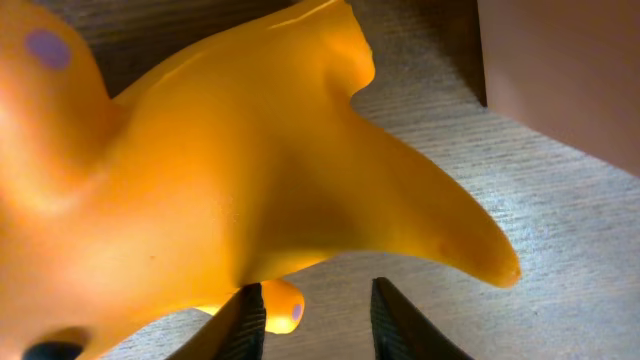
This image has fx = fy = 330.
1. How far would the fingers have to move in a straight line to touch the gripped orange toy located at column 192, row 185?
Distance is 4.7 centimeters.
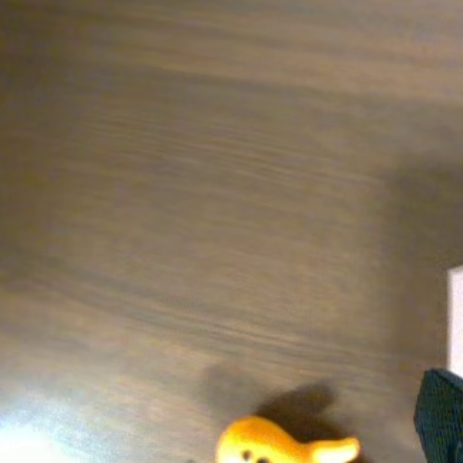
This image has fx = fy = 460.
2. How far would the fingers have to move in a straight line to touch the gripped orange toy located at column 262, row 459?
Distance is 29.5 centimeters.
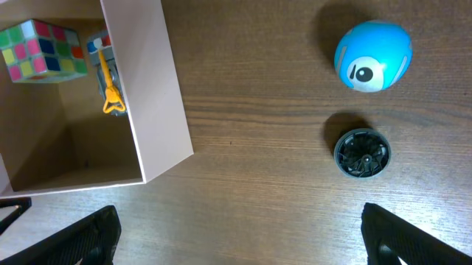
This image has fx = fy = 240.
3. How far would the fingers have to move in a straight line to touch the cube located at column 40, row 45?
Distance is 29.8 centimeters.
